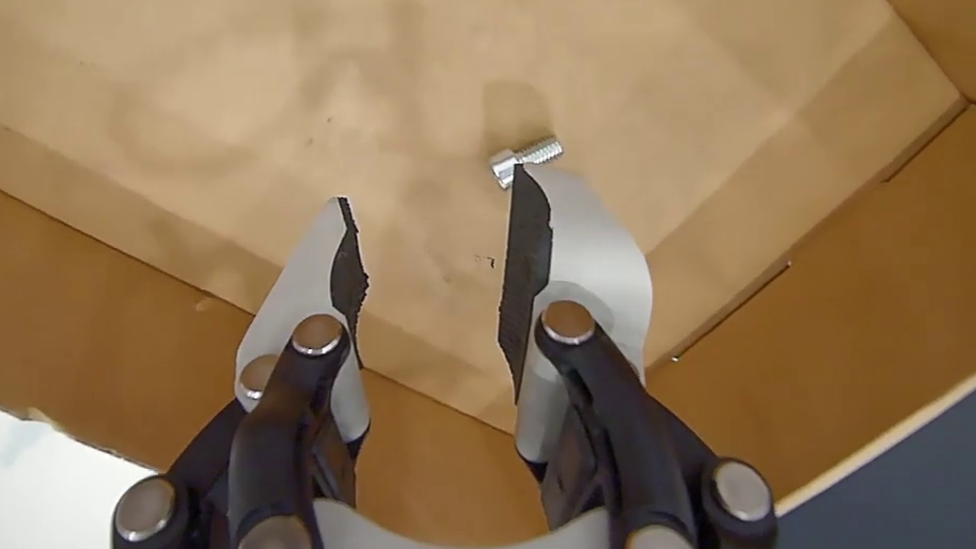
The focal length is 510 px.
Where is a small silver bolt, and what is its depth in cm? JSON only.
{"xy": [549, 148], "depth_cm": 15.1}
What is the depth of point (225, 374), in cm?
16.2
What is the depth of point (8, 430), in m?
0.223
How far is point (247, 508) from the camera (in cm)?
6.2
